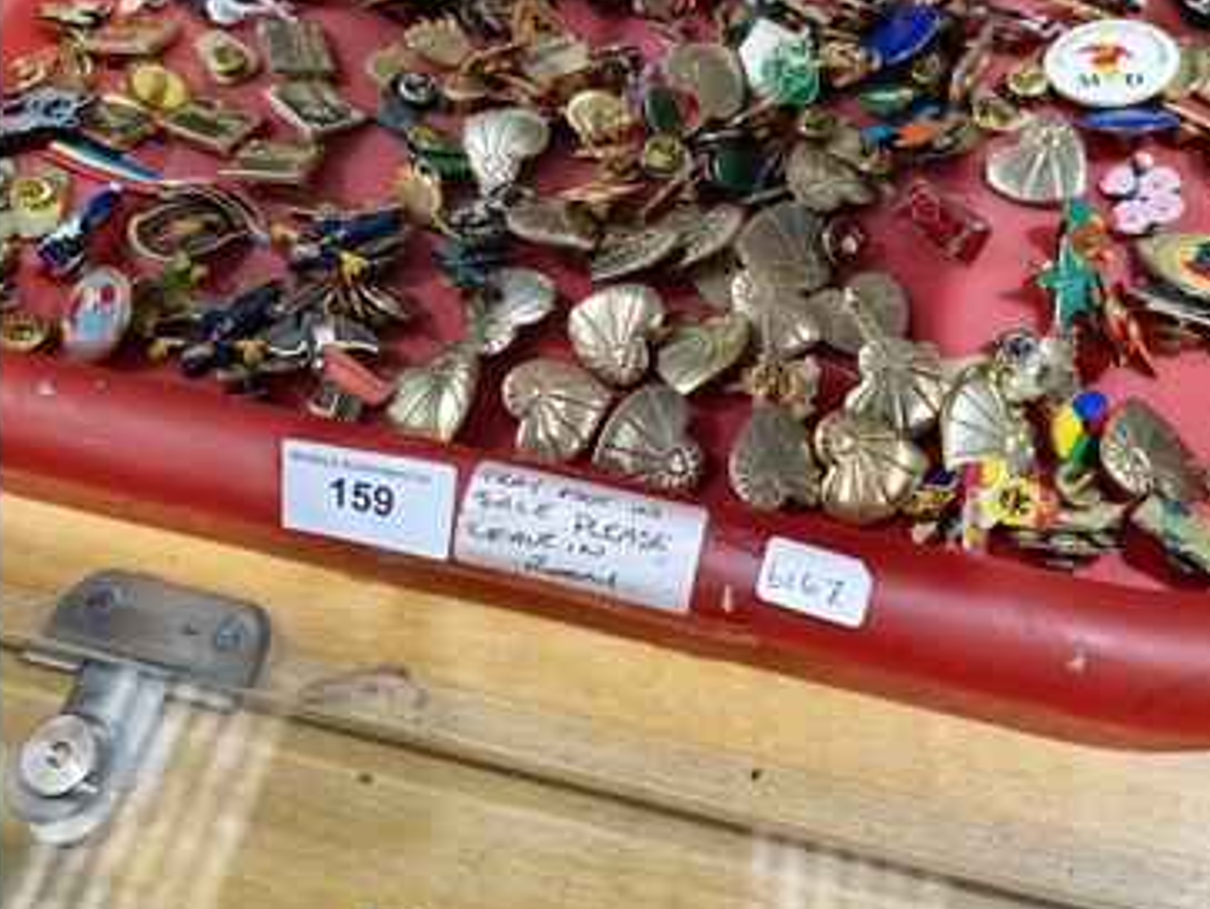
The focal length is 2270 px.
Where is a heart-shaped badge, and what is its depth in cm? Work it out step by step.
Pixel: (867, 466)
Edges: (840, 412), (887, 516)
Span in pixels = √((887 − 840)² + (516 − 412)²) = 114 px
True span ≈ 2.6 cm
Distance = focal length × true span ÷ span in pixels = 2270 × 2.6 ÷ 114 = 51.8 cm
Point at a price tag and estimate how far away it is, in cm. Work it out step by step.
Pixel: (583, 536)
Edges: (462, 506), (696, 563)
Span in pixels = √((696 − 462)² + (563 − 506)²) = 241 px
True span ≈ 5.3 cm
Distance = focal length × true span ÷ span in pixels = 2270 × 5.3 ÷ 241 = 49.9 cm
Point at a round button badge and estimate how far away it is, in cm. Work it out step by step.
Pixel: (1111, 61)
Edges: (1044, 68), (1181, 58)
Span in pixels = √((1181 − 1044)² + (68 − 58)²) = 137 px
True span ≈ 3.6 cm
Distance = focal length × true span ÷ span in pixels = 2270 × 3.6 ÷ 137 = 59.6 cm
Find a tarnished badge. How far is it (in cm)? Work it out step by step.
Pixel: (212, 125)
Edges: (162, 121), (262, 125)
Span in pixels = √((262 − 162)² + (125 − 121)²) = 100 px
True span ≈ 2.6 cm
Distance = focal length × true span ÷ span in pixels = 2270 × 2.6 ÷ 100 = 59.0 cm
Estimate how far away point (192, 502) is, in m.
0.525
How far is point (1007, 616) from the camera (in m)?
0.489
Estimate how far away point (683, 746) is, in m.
0.495
